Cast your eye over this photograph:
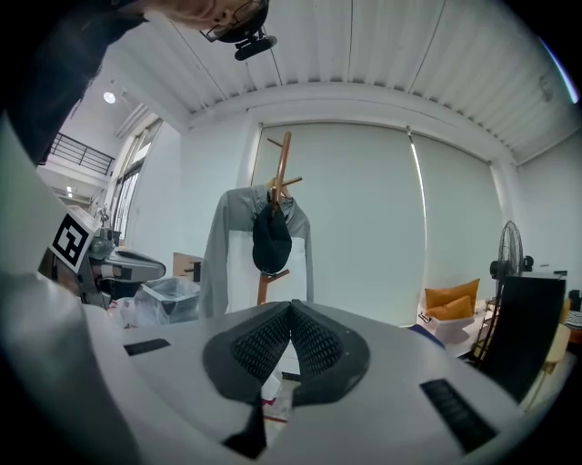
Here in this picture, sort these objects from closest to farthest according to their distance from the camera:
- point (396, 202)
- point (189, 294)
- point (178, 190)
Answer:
point (189, 294)
point (396, 202)
point (178, 190)

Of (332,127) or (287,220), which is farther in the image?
(332,127)

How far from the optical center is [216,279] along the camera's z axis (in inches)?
14.32

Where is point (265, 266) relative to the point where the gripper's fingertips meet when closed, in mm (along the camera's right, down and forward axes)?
(-86, 61, 345)

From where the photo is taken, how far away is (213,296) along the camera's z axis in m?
0.357

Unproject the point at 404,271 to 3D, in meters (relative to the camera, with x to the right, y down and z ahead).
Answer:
(0.951, 0.326, 0.960)

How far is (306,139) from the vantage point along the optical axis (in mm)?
1237

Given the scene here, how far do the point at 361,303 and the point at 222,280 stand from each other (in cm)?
110.6

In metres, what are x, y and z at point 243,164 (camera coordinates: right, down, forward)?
(-0.465, -0.644, 1.175)

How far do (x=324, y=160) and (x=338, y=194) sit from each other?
1.219 ft

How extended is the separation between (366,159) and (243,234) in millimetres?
1289

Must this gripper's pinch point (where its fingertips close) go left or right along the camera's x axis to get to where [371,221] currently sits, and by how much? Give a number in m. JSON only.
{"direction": "right", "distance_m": 0.667}

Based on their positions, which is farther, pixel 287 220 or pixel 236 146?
pixel 236 146

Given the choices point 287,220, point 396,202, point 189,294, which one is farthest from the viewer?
point 396,202

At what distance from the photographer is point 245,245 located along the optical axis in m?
0.478

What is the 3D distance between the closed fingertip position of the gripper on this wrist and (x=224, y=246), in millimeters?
353

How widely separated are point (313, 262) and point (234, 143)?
138.9 cm

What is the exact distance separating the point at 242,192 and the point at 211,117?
1.717m

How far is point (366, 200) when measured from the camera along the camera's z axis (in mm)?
1079

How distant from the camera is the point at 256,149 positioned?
1325 millimetres

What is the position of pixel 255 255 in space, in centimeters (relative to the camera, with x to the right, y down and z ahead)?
(-13.1, 7.9, 46.6)

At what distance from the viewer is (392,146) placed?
3.513 ft

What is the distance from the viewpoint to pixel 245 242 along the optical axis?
0.479 m

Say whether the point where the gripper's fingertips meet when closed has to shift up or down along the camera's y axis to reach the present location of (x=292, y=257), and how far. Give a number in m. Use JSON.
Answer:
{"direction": "down", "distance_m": 0.062}

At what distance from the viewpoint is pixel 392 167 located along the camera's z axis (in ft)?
3.470

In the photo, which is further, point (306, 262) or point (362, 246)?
point (362, 246)

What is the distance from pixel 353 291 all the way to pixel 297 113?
1.824 m
